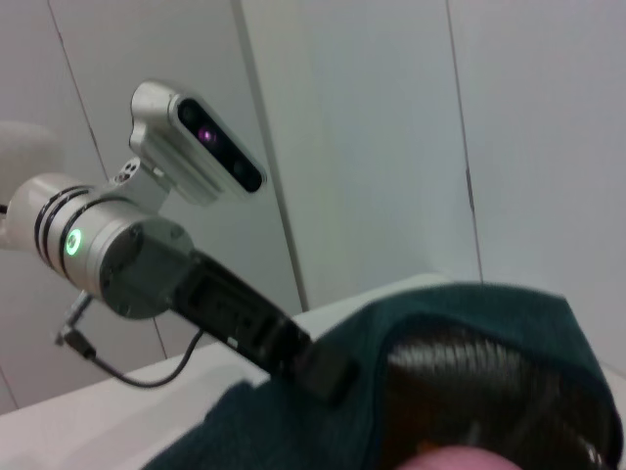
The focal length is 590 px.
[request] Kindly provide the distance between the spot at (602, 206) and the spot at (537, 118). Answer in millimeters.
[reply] 83 mm
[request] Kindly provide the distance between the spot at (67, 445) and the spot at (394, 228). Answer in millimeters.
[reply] 436 mm
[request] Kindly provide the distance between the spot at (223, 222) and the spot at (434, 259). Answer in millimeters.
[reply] 694 mm
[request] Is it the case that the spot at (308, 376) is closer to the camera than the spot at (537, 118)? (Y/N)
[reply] Y
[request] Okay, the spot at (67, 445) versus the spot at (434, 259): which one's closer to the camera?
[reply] the spot at (67, 445)
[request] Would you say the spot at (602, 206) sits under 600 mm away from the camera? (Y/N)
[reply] Y
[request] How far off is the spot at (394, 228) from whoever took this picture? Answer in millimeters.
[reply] 754 mm
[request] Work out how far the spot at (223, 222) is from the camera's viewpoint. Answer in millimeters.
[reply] 1283 mm
